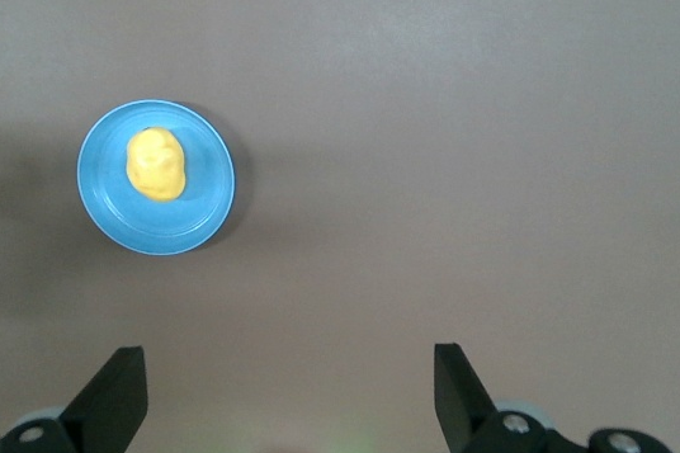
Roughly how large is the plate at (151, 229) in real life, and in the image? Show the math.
True size ≈ 19.5 cm
Opposite edges: (78, 177), (234, 177)
Size in the image = 234 - 78 = 156 px
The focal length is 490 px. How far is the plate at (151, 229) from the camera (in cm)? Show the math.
Distance = focal length × true size / size in the image = 490 × 19.5 / 156 = 61.2 cm
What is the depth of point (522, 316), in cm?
65.2
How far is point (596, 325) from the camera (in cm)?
65.3
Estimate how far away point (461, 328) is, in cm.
65.6
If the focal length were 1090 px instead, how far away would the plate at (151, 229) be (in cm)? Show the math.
Distance = focal length × true size / size in the image = 1090 × 19.5 / 156 = 136.2 cm
